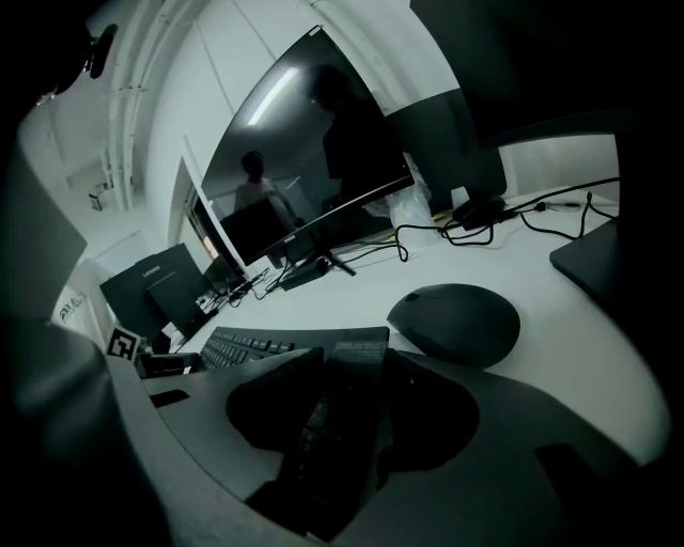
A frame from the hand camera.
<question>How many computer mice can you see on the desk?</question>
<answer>I can see one computer mouse on the desk.</answer>
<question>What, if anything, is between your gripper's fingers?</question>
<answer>A long, dark object with small markings appears to be between my gripper's fingers.</answer>
<question>which one closer to camera, the point at (213, 308) or the point at (264, 170)?</question>
<answer>the point at (264, 170)</answer>
<question>Estimate how far from the lens the keyboard at pixel (359, 358) is.</question>
<answer>10.2 centimetres</answer>
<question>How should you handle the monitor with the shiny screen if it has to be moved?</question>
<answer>I should support it by its frame or stand, avoid pressing on the screen, and watch for attached cables.</answer>
<question>How far back from the lens is the point at (302, 213)?</question>
<answer>34.0 centimetres</answer>
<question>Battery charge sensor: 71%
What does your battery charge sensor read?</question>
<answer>71%</answer>
<question>Give the depth of the point at (325, 165) relative to the camera.</question>
<answer>26.3 centimetres</answer>
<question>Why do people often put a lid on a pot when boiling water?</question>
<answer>A lid traps heat and steam, so the water boils faster and uses less energy.</answer>
